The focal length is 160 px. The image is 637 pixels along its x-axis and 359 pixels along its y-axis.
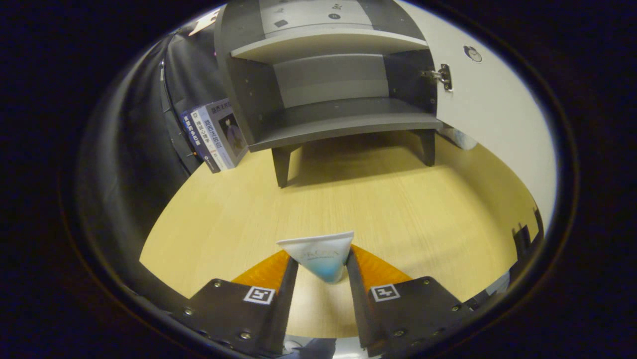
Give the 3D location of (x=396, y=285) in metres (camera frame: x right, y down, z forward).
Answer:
(0.041, 0.063, 0.067)

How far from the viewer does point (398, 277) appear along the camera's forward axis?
0.080 metres

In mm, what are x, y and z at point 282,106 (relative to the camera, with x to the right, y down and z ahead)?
(-115, -259, 408)

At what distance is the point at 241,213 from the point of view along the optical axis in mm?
282

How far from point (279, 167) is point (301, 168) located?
0.072 metres

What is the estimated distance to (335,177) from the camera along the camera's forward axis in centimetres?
31.6

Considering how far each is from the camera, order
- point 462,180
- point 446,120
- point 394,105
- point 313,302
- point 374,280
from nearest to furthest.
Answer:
1. point 374,280
2. point 313,302
3. point 446,120
4. point 462,180
5. point 394,105

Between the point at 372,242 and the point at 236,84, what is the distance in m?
0.317

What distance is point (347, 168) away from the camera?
1.083 feet

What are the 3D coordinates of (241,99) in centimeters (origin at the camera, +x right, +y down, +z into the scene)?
(-11.9, -14.3, 18.4)

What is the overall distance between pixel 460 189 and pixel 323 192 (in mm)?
266

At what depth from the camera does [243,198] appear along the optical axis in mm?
317

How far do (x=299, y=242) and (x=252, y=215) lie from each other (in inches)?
7.89

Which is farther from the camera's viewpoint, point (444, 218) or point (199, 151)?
point (199, 151)

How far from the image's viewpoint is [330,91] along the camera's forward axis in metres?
0.404

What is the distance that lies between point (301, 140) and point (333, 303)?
25.0 centimetres

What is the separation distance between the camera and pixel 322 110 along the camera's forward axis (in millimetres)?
325

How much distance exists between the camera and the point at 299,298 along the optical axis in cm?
14.9

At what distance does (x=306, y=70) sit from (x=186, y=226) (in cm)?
56.3

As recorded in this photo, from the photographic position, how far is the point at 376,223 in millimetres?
219

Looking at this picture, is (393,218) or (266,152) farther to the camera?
(266,152)

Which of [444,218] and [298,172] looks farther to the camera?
[298,172]

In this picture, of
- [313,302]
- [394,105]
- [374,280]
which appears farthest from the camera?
[394,105]
